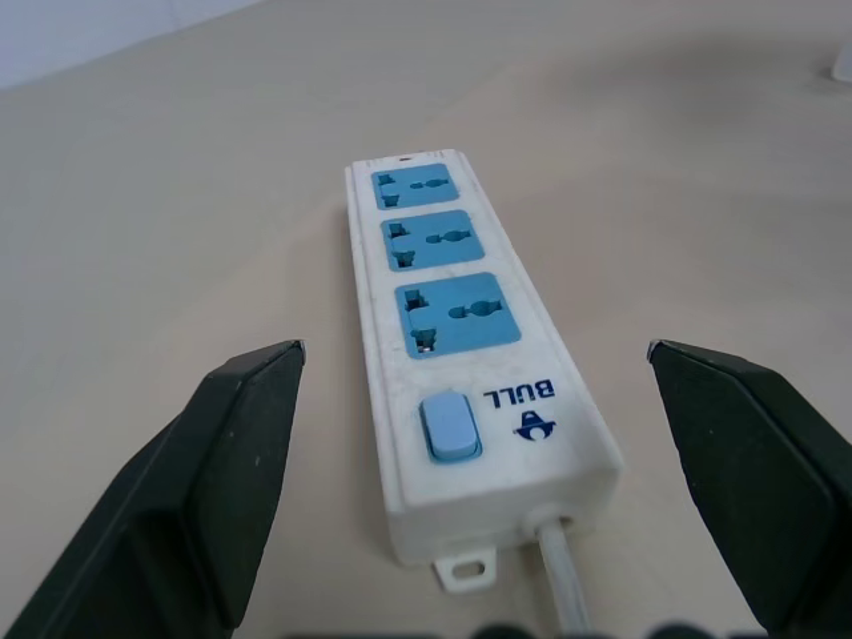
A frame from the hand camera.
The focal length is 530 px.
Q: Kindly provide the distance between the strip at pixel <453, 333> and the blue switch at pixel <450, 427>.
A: Best guess: 3.5 centimetres.
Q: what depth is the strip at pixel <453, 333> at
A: About 14.8 centimetres.
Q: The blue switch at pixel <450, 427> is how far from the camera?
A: The depth is 12.0 centimetres.
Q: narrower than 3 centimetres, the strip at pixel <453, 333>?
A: no
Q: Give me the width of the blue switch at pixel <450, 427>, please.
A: Around 1.2 centimetres across.
